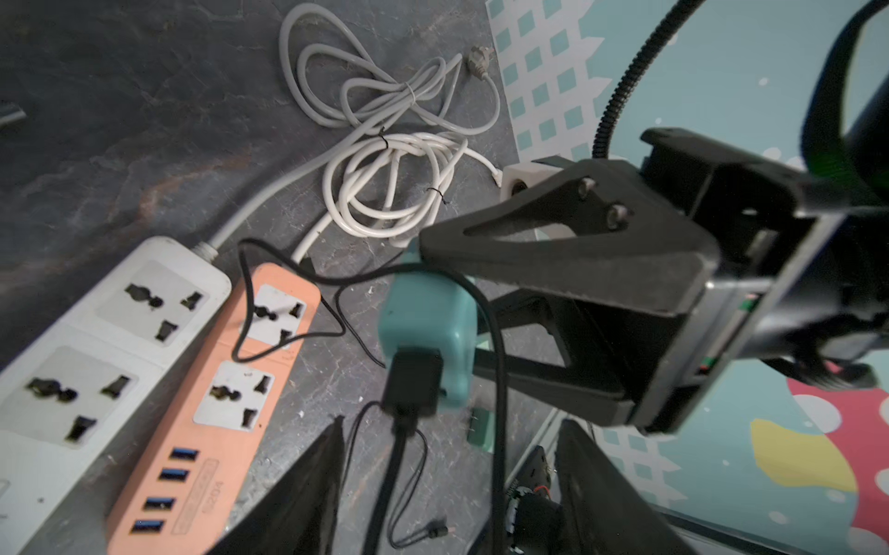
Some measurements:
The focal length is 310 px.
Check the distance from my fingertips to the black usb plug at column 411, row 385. Close to 3.0 cm.
